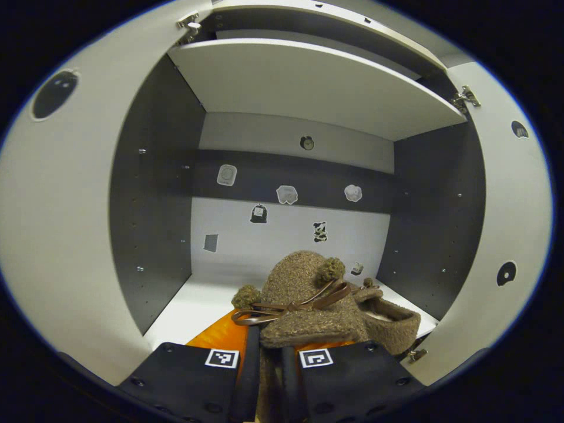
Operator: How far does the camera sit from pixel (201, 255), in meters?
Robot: 0.417 meters.
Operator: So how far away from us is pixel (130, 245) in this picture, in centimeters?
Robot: 16.9 centimeters.
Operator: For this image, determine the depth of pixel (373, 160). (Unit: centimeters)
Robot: 44.5 centimeters.
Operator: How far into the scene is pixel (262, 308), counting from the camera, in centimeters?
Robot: 12.0 centimeters.
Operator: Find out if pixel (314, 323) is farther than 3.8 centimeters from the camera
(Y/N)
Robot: Y.
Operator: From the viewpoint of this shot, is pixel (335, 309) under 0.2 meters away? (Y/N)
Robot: Y.
